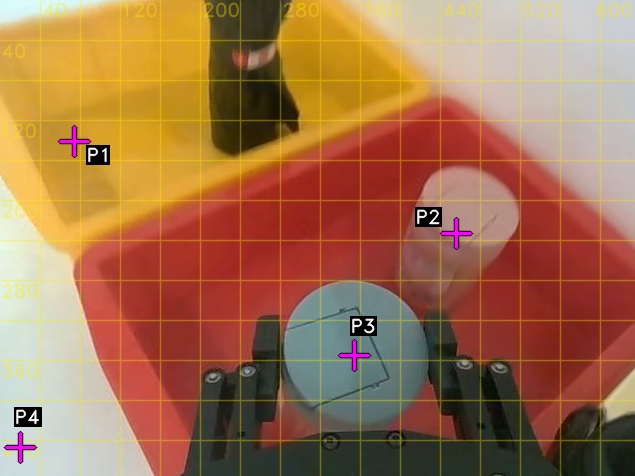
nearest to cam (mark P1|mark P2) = mark P2
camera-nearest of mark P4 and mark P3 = mark P3
